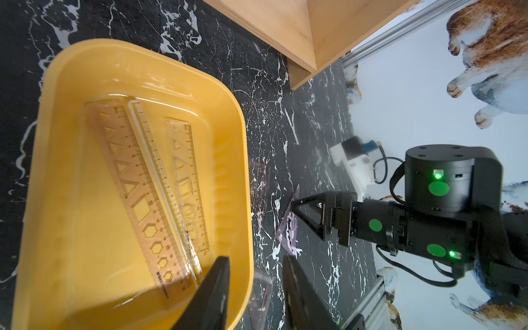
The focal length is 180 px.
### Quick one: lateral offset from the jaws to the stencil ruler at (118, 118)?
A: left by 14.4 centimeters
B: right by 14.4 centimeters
A

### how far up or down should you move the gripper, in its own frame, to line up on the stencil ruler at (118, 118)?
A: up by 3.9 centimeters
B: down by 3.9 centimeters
A

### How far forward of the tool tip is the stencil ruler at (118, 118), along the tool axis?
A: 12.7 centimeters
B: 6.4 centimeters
A

